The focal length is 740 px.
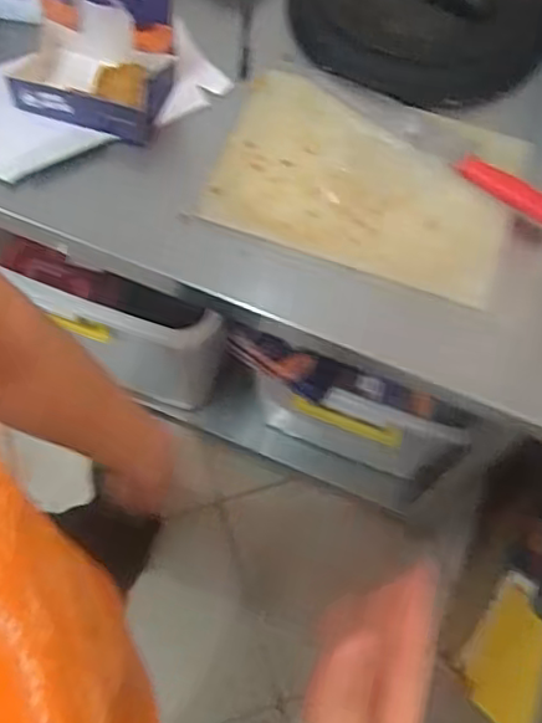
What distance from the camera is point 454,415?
106.6 centimetres

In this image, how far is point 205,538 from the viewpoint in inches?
60.98

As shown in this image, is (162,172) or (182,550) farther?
(182,550)

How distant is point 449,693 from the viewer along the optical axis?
1336 millimetres

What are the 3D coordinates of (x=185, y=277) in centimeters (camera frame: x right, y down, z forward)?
(-9.5, -9.4, 82.1)

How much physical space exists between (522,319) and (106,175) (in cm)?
51.1

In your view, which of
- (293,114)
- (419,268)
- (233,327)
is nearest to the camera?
(419,268)

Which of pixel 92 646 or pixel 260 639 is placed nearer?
pixel 92 646

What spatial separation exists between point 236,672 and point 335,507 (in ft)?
1.202

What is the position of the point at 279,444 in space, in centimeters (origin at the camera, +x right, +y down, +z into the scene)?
(1.5, 16.1, 145.4)

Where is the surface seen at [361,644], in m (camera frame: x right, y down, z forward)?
(0.042, 0.132, 0.351)

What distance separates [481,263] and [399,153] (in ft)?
0.547

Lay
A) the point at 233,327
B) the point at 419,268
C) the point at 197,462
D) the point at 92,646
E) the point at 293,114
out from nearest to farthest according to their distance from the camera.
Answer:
1. the point at 92,646
2. the point at 419,268
3. the point at 293,114
4. the point at 233,327
5. the point at 197,462

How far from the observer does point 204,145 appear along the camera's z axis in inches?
35.30

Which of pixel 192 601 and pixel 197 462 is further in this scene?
pixel 197 462

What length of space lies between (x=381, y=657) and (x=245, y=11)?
0.892 meters

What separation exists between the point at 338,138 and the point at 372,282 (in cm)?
19.6

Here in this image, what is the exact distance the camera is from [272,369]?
1090mm

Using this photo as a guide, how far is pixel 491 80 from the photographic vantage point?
93.2 cm

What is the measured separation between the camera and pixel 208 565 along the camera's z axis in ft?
4.965

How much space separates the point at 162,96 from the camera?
36.18 inches

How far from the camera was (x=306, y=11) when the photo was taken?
975 mm

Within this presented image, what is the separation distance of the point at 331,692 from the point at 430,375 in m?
0.487
